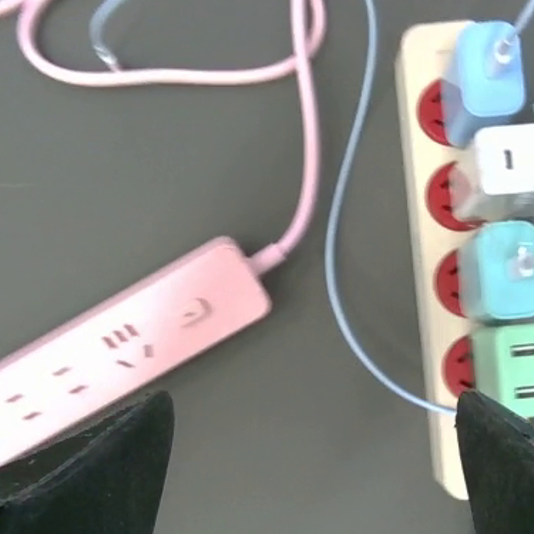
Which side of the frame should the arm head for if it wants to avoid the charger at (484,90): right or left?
left
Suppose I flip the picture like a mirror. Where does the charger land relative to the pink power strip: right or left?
left
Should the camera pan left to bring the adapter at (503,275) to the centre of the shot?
no
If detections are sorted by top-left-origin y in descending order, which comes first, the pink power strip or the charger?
the pink power strip
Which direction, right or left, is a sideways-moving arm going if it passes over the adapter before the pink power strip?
left
